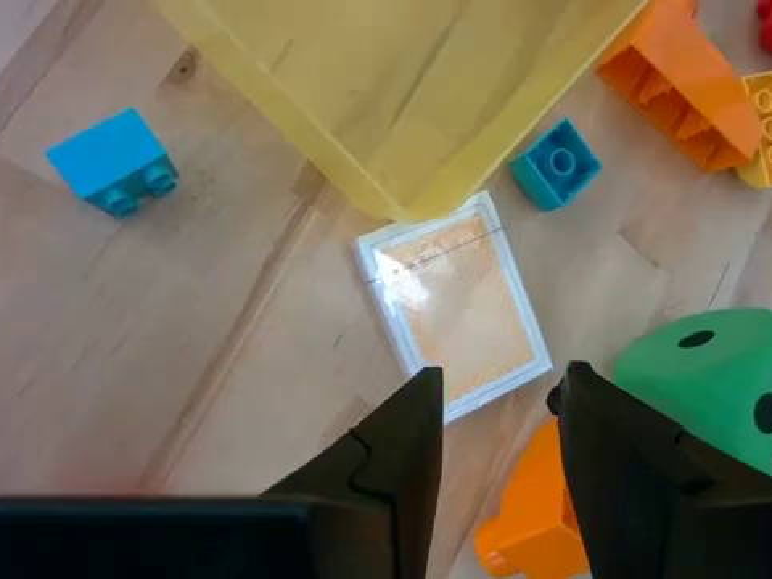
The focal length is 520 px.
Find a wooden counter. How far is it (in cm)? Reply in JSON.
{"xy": [129, 354], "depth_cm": 20.2}
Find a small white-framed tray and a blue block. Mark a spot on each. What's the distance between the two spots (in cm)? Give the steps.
Small white-framed tray: at (452, 306), depth ≈ 23.0 cm
Blue block: at (113, 160), depth ≈ 17.4 cm
Difference in the image plane ≈ 12.5 cm
Depth difference = 23.0 - 17.4 = 5.6 cm
Distance = √(difference in the image plane² + depth difference²) = √(12.5² + 5.6²) = 13.7 cm
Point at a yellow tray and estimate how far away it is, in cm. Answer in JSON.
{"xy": [402, 81], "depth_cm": 24.2}
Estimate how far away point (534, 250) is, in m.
0.266
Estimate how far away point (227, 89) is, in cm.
21.5
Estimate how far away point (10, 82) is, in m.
0.190
